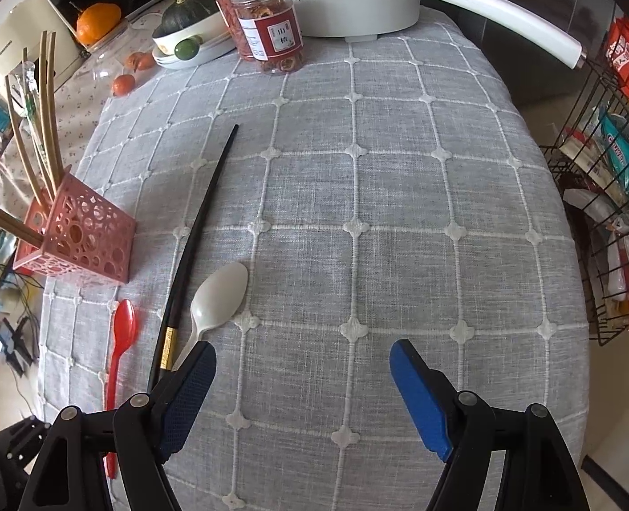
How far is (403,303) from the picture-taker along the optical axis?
166mm

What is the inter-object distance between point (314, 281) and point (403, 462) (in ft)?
0.443

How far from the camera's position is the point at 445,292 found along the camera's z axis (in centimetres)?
16.4

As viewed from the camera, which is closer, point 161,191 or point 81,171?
point 161,191

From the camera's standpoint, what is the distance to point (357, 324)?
166 mm

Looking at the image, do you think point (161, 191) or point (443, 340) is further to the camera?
point (161, 191)

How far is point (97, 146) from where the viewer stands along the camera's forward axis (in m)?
0.290

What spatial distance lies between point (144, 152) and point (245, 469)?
0.330 m

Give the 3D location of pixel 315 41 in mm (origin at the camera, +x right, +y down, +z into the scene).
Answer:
(5, -276, 273)

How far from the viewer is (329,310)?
0.567ft

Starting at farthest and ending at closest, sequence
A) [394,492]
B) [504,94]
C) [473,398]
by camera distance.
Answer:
[504,94] > [394,492] > [473,398]

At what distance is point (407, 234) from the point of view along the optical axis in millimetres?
181

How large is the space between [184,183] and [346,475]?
27.0 cm

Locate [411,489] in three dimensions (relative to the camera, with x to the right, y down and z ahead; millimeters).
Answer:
(65, 148, 119)

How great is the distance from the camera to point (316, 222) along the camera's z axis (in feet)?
0.640

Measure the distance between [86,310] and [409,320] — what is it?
300 millimetres

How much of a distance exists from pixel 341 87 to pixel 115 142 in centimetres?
30.2

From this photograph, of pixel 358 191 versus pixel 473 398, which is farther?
pixel 358 191

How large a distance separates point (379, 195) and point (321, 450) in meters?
0.180

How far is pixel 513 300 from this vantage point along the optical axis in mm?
151

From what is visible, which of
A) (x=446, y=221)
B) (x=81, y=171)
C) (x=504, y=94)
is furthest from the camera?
(x=81, y=171)

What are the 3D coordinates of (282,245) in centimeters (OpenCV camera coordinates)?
(-2.3, -0.7, 19.4)

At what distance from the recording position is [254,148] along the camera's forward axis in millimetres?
228
